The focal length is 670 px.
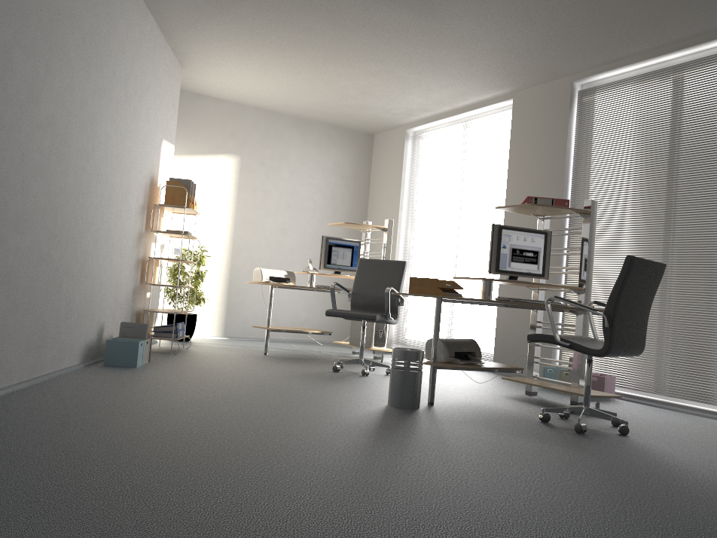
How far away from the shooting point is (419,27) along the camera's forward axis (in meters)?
5.64

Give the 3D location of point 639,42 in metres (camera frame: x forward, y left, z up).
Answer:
(5.55, -2.35, 1.89)

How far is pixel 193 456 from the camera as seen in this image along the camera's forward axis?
2.64 meters

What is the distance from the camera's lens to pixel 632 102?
232 inches

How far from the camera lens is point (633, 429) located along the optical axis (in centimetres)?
414

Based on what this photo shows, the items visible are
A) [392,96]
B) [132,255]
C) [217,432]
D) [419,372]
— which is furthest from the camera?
[392,96]

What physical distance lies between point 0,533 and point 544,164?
590cm

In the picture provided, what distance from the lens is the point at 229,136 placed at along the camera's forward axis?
27.7ft

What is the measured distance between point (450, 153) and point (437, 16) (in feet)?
9.31

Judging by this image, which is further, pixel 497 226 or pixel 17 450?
pixel 497 226

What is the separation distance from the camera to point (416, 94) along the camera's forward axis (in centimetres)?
749

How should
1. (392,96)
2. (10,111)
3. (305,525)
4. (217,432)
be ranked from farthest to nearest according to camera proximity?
1. (392,96)
2. (10,111)
3. (217,432)
4. (305,525)

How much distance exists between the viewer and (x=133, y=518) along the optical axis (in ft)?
6.31

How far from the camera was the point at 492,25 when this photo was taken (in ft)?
18.0

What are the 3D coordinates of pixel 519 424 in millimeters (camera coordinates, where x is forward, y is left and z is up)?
(3992, -963, -931)

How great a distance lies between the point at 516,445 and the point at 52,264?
2.96 meters

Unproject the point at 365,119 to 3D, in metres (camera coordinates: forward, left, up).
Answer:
(8.74, -0.09, 1.96)

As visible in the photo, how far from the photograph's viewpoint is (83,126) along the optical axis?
4.48m

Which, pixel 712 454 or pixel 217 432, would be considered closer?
pixel 217 432

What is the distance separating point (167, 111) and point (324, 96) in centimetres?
192

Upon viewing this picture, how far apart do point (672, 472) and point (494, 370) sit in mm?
1627

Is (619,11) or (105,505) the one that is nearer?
(105,505)

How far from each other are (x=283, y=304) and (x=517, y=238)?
444 cm
